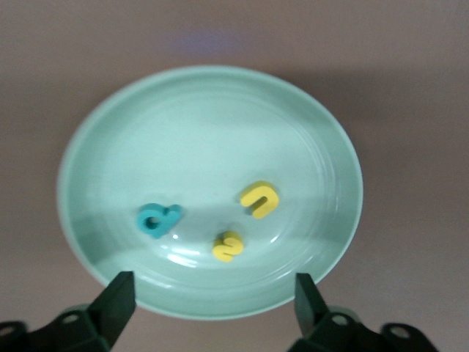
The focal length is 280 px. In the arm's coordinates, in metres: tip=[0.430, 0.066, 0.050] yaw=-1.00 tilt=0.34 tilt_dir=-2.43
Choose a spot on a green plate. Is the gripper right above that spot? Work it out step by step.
Green plate: at (187, 136)
Spot straight below the gripper: (217, 222)
Offset right in the image ≈ -0.016 m
Offset up in the image ≈ 0.070 m
Image right, in the arm's axes = (cos(yaw), sin(yaw)) = (cos(-1.00), sin(-1.00)) = (0.540, -0.841)
Image up, in the arm's axes = (-sin(yaw), cos(yaw)) = (0.841, 0.540)
Move = offset right * image right + offset up * image up = -0.016 * (0.540, -0.841) + 0.070 * (0.841, 0.540) = (0.050, 0.051) m
Goal = tip + move = (0.430, 0.066) + (0.050, 0.051) = (0.480, 0.117) m
Distance to move = sqrt(0.050^2 + 0.051^2) = 0.071 m
Lined up (within 0.02 m)? 0.071 >= 0.02, so no
